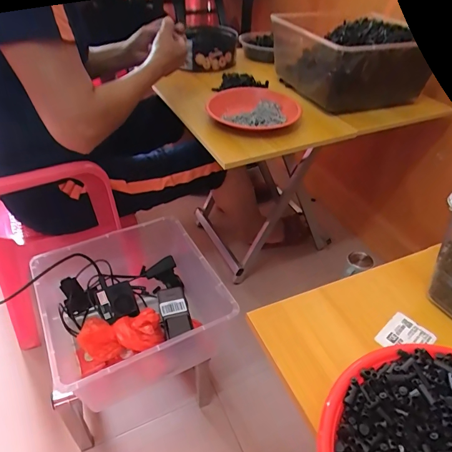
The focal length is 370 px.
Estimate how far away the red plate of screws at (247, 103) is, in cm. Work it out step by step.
Endpoints: (206, 108), (300, 108)
Actual span ≈ 20.1 cm
Span in pixels = 300 - 206 = 94 px
Depth = focal length * actual span / span in pixels = 370 * 20.1 / 94 = 79.1 cm
